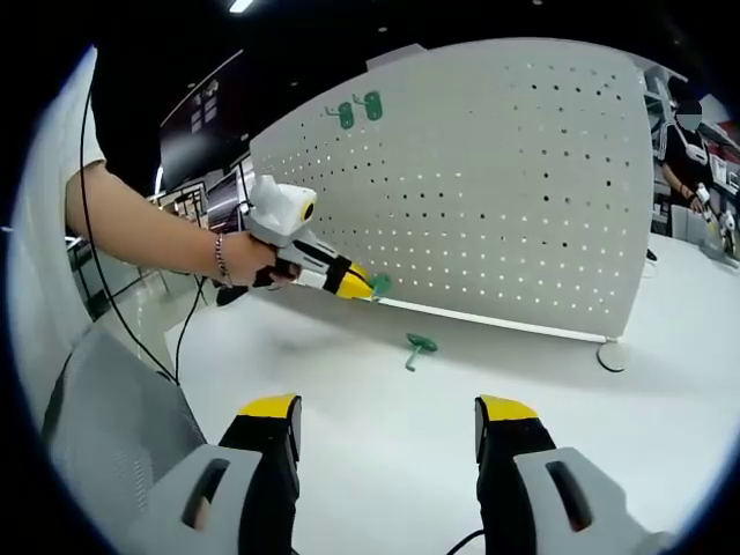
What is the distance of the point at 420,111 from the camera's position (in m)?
0.244

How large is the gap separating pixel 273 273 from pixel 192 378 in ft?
0.789

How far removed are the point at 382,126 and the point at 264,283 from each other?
0.274 meters

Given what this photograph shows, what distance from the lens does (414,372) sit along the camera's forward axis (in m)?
0.272

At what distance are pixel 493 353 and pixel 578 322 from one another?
0.424 feet

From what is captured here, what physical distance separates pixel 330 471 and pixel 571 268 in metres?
0.334

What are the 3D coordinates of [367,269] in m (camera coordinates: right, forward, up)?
(-0.029, 0.417, 0.025)

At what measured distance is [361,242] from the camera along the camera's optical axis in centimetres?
39.7

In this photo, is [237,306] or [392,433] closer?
[392,433]

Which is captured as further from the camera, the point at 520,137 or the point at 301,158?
the point at 301,158

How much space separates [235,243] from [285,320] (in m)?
0.200

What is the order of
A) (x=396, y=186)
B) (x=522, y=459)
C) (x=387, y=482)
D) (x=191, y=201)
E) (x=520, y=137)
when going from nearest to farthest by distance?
(x=522, y=459) → (x=387, y=482) → (x=520, y=137) → (x=396, y=186) → (x=191, y=201)

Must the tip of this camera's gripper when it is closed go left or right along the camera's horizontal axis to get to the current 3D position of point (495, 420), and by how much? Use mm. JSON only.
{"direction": "right", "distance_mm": 30}

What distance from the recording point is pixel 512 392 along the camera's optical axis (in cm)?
21.5

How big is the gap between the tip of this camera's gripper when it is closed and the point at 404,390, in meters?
0.138

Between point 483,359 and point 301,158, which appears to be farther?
point 301,158

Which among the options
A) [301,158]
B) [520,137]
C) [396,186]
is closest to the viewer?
[520,137]

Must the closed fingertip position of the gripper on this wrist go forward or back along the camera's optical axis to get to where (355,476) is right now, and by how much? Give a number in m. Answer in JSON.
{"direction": "forward", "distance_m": 0.035}

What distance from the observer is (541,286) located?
260 mm

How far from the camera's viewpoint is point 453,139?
24.2 centimetres

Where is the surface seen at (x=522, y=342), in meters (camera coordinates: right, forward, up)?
(0.180, 0.278, -0.077)

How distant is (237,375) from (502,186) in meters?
0.432

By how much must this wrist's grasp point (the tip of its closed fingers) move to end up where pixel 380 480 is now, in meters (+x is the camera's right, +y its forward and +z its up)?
(-0.014, 0.030, -0.110)

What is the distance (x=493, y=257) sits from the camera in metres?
0.284

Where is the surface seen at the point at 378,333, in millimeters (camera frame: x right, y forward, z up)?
(-8, 353, -72)

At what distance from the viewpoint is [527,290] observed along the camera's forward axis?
274 mm

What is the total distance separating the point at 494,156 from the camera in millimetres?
227
